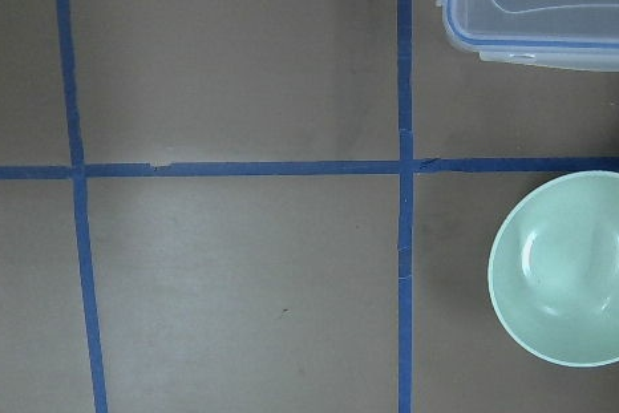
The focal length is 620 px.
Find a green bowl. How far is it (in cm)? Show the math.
Pixel: (589, 264)
Edge pixels: (589, 171), (589, 365)
Size in the image = 365 − 171 = 194 px
Actual size ≈ 13.4 cm
Depth = focal length × actual size / size in the image = 620 × 13.4 / 194 = 42.8 cm
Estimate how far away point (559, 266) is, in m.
0.462
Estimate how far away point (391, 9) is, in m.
0.432
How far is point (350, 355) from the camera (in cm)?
48.4
